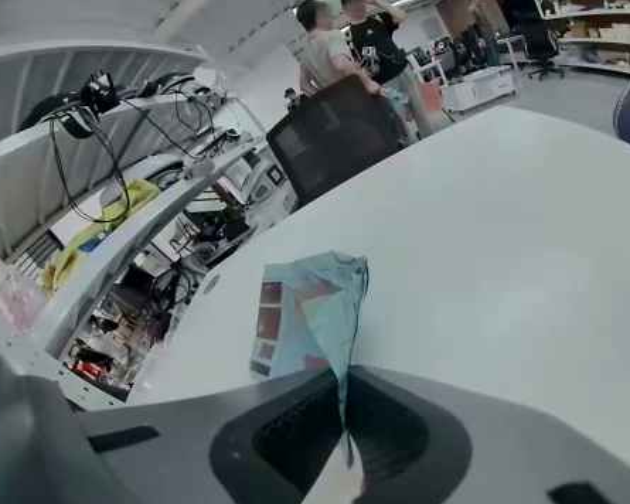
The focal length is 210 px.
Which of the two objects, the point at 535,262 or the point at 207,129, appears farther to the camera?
the point at 207,129

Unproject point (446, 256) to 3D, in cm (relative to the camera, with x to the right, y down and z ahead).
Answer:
(10.9, 0.3, 15.7)

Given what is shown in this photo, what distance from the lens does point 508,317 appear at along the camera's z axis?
95 millimetres

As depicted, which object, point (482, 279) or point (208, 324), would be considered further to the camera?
point (208, 324)

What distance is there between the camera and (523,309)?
92 millimetres

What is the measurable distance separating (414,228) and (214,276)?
0.489 m

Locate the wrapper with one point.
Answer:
(305,309)

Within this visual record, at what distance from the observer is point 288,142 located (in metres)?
0.905

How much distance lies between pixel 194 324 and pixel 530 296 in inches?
20.02

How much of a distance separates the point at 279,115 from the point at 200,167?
4815mm

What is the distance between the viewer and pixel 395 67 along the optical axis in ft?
4.521

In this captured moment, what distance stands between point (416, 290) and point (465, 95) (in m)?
3.368

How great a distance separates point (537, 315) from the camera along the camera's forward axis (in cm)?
8.3

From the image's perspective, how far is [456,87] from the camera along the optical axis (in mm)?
1993

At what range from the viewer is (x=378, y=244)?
224 mm

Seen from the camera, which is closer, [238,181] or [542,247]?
[542,247]

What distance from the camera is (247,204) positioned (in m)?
1.813

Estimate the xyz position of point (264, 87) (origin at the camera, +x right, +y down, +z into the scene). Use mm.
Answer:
(-1266, -3761, 4264)
